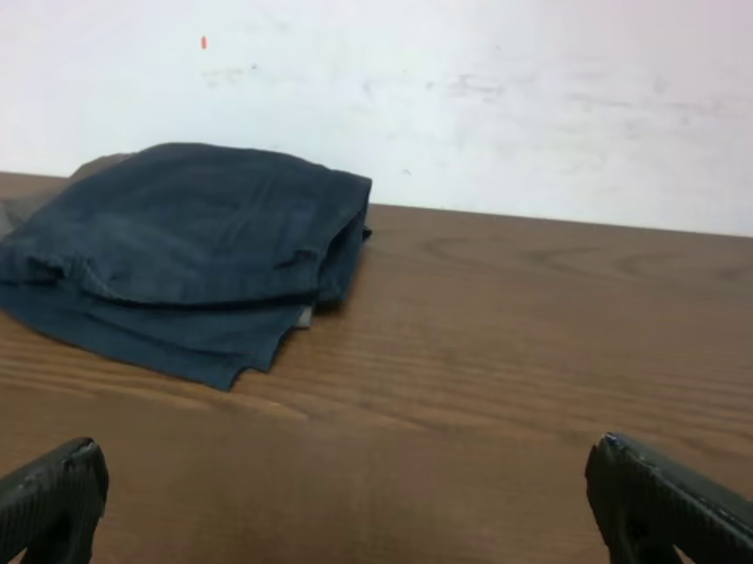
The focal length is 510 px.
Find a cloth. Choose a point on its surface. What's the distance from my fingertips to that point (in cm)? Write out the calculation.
Where the fingertips would meet: pixel (344, 463), depth: about 9.5 cm
Cloth: pixel (165, 268), depth: about 36.1 cm
Ahead = object depth - fingertip depth = 36.1 - 9.5 = 26.6 cm
Right of the fingertips: about -13.0 cm
Down from the fingertips: about -4.4 cm
Distance = sqrt(ahead^2 + right^2 + down^2) = sqrt(26.6^2 + (-13.0)^2 + (-4.4)^2) = 29.9 cm
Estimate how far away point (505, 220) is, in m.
0.586
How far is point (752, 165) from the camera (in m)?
0.545
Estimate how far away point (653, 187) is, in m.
0.564
